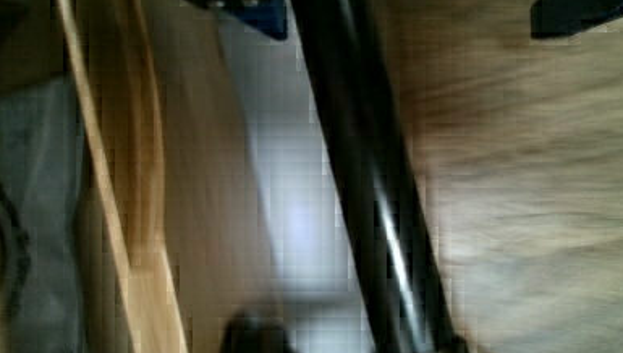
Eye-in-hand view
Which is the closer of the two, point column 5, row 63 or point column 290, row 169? point column 5, row 63
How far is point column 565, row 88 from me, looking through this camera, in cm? 19.3 centimetres
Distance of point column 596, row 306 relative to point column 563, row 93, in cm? 8.2 centimetres
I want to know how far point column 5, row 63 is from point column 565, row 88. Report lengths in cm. 18.7 centimetres
